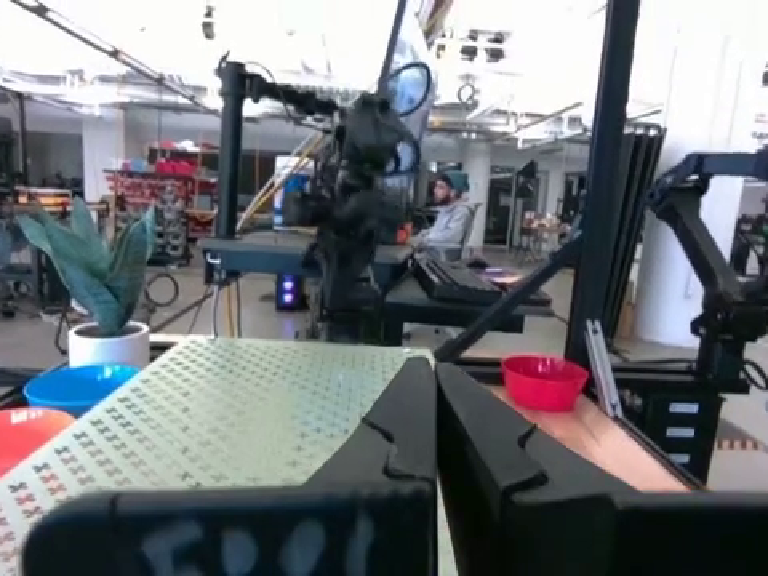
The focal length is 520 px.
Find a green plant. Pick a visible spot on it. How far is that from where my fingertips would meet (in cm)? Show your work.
Where the fingertips would meet: at (439, 383), depth: about 11.0 cm
Green plant: at (101, 269), depth: about 60.9 cm
Forward = object depth - fingertip depth = 60.9 - 11.0 = 49.9 cm
Right of the fingertips: about -35.3 cm
Down from the fingertips: about -4.7 cm
Total distance = sqrt(forward^2 + right^2 + down^2) = sqrt(49.9^2 + (-35.3)^2 + (-4.7)^2) = 61.3 cm
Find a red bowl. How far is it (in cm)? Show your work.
Location: (556, 389)
Opposite edges: (503, 378), (582, 387)
Size in the image = sqrt((582 - 503)^2 + (387 - 378)^2) = 80 px
Physical size: about 9.3 cm
Distance from the camera = focal length * physical size / size in the image = 520 * 9.3 / 80 = 60.5 cm
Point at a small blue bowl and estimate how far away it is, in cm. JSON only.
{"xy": [69, 389], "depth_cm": 57.2}
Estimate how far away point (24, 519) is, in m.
0.180
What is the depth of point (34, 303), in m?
3.535
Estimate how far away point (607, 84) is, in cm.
69.0
